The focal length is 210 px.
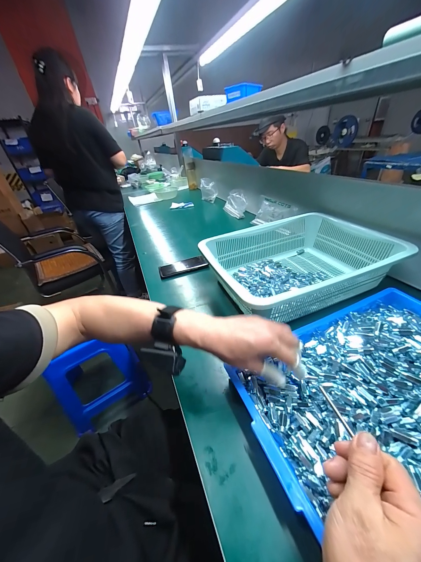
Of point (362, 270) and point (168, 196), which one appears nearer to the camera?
point (362, 270)

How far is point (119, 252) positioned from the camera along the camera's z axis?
1.50 metres

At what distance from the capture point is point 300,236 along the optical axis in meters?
0.70

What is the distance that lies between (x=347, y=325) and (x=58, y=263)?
175.4 cm

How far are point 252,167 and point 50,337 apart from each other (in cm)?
112.2

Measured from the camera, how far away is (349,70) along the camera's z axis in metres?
0.40

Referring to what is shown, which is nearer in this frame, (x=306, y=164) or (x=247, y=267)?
(x=247, y=267)

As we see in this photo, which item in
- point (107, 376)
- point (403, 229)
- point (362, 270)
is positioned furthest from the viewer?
point (107, 376)

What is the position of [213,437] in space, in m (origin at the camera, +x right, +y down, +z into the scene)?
(0.005, 0.228, 0.307)

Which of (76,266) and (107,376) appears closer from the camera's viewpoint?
(107,376)

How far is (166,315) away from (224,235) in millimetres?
369

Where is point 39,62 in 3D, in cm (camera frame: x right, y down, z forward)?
(-82.5, -105.2, 101.1)

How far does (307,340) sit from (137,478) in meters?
0.39

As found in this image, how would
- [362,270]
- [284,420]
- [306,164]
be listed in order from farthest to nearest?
1. [306,164]
2. [362,270]
3. [284,420]

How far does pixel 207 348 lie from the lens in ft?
0.96

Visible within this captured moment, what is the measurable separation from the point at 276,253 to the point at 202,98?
83.6 centimetres

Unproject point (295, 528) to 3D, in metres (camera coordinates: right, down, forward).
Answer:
(0.096, 0.279, 0.237)

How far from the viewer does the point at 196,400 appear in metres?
0.36

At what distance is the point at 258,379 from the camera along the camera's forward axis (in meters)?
0.36

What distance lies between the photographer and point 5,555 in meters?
0.17

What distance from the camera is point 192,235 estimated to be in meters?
1.54

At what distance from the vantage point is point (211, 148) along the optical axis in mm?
1483

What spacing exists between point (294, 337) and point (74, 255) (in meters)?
1.64
